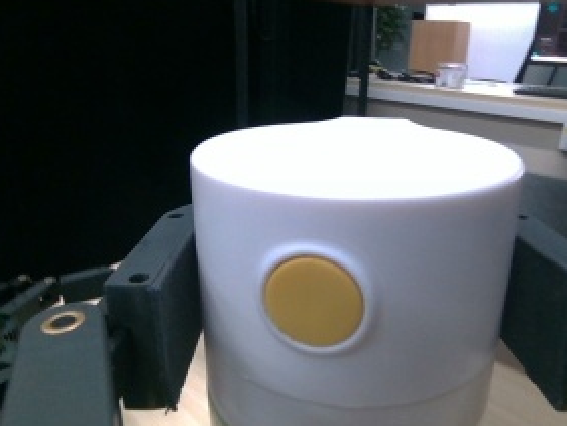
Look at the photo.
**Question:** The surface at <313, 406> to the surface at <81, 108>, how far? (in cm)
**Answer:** about 128.3 centimeters

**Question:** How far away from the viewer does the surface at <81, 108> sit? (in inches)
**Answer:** about 46.9 inches

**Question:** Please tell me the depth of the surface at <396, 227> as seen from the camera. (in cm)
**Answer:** about 6.1 centimeters

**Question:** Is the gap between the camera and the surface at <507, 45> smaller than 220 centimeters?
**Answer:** no

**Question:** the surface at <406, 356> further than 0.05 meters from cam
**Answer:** yes

